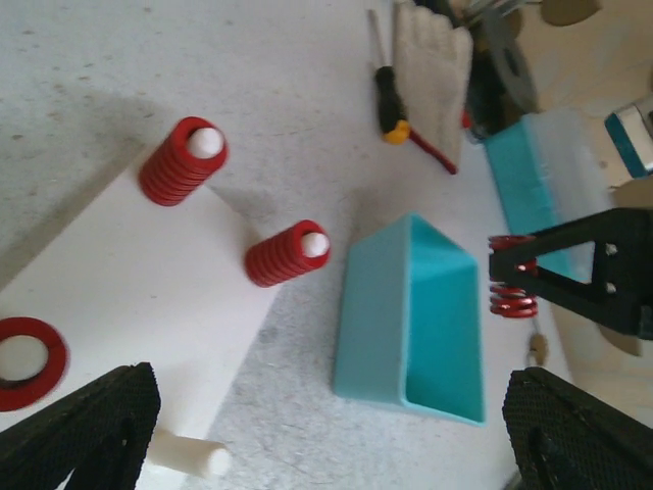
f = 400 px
<question>Fingertips: closer than 60cm to the screwdriver?</question>
<answer>Yes.</answer>
<question>how far forward must the claw go to be level with the spring located at x=511, y=301
In cm, please. Use a full sentence.</question>
<answer>Measured along the approach axis, the fingertips are short of the spring located at x=511, y=301 by 12.8cm.</answer>
<question>For alignment with the spring located at x=511, y=301, what lateral step should the arm take (cm)? Use a full sentence.</question>
<answer>To be in line with the spring located at x=511, y=301, the fingertips should slide 10.4cm right.</answer>
